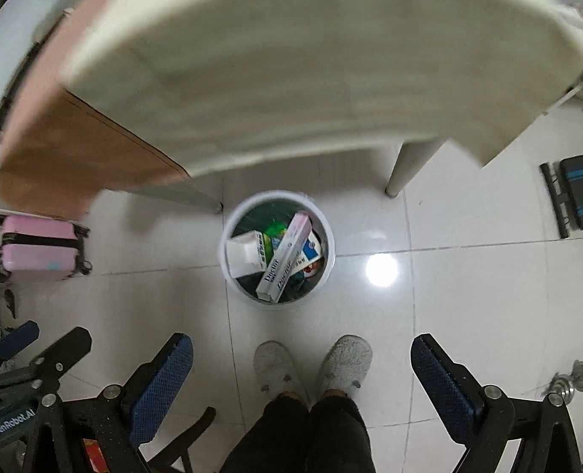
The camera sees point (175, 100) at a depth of 21.9 centimeters.
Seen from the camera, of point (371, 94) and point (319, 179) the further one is point (319, 179).
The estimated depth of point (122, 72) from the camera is 15.8 centimeters.
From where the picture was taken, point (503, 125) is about 22.7 centimeters away.
